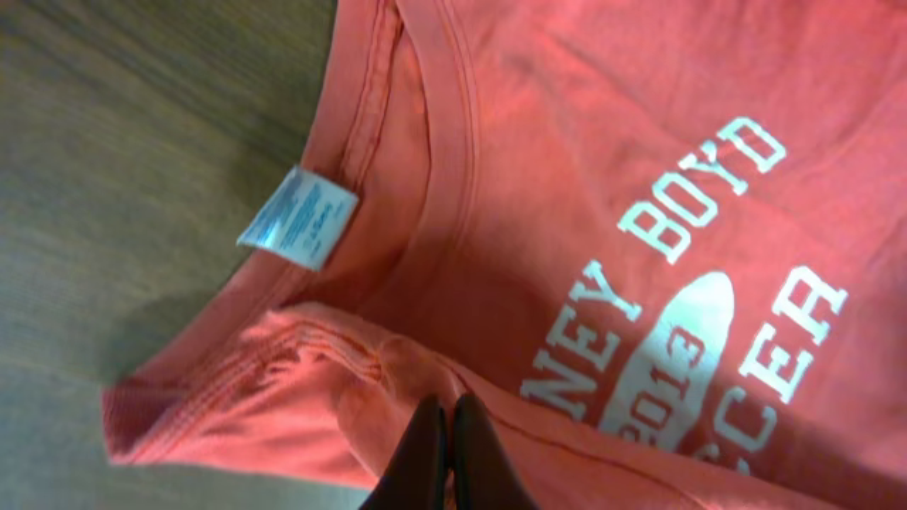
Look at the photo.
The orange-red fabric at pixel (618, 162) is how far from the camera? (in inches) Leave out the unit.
8.6

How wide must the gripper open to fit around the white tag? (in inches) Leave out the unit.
1.2

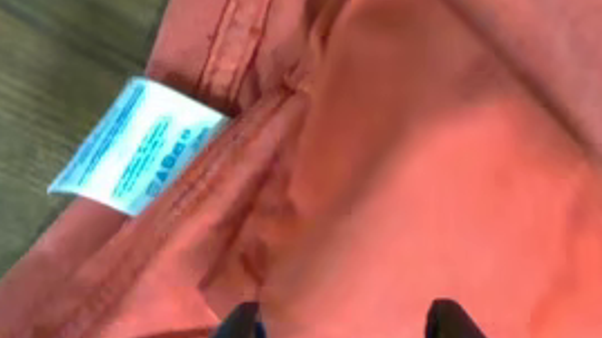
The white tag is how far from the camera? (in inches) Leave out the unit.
7.4

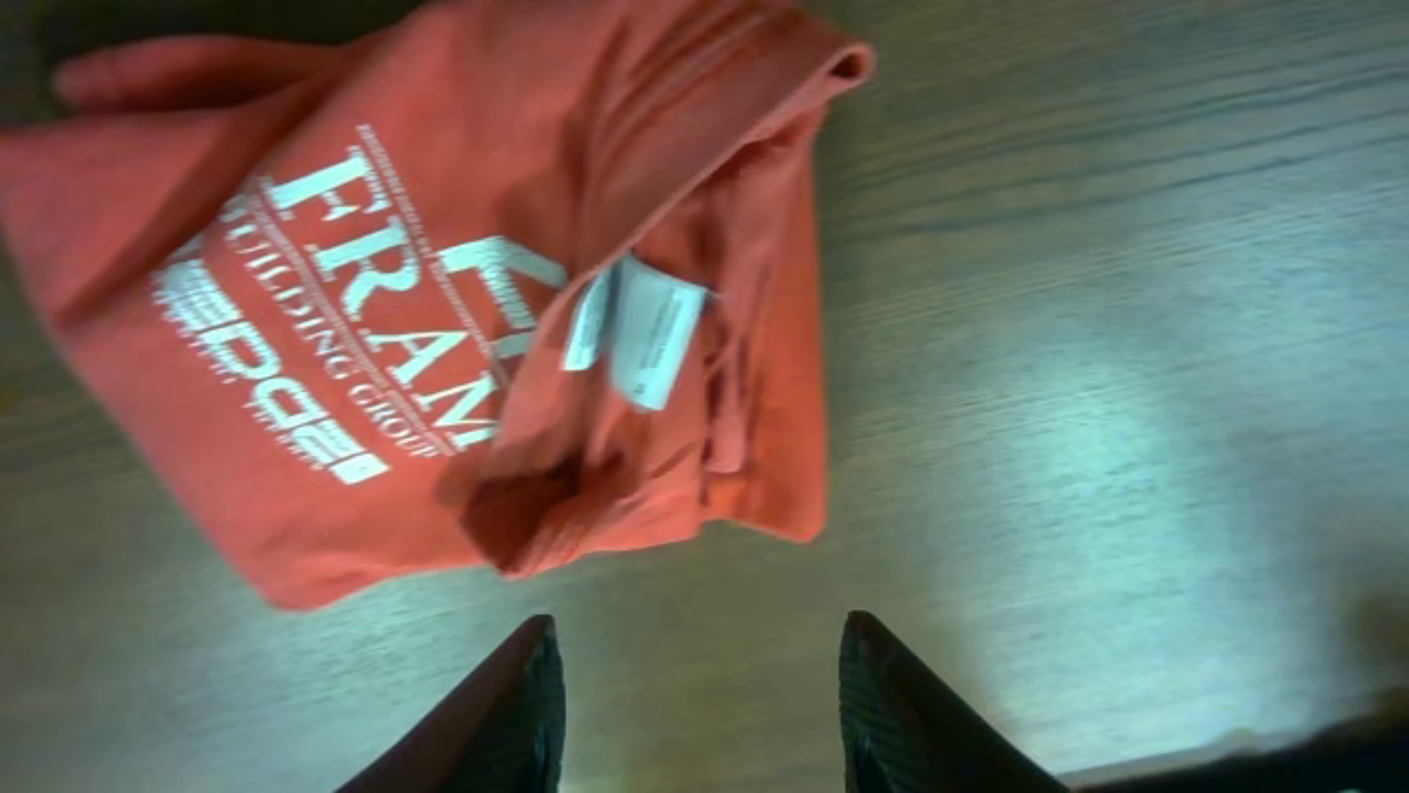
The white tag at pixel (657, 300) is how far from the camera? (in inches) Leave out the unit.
6.9

